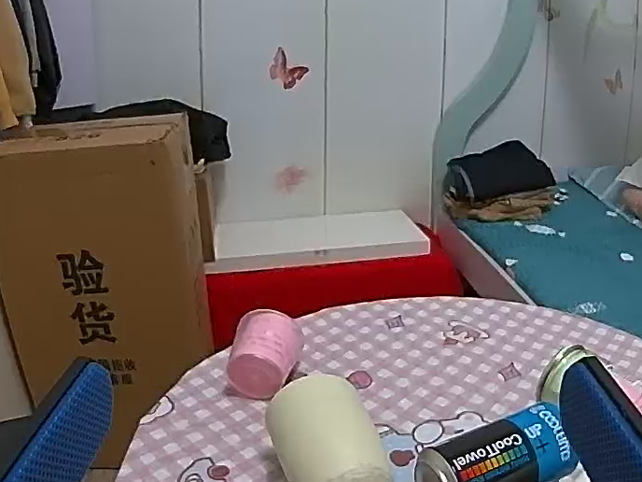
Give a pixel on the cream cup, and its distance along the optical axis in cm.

(x=329, y=463), 35.2 centimetres

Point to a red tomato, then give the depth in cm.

This photo doesn't show any red tomato.

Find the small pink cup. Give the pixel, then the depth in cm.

(x=261, y=352), 50.6 centimetres

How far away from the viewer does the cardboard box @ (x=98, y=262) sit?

About 111.9 centimetres.

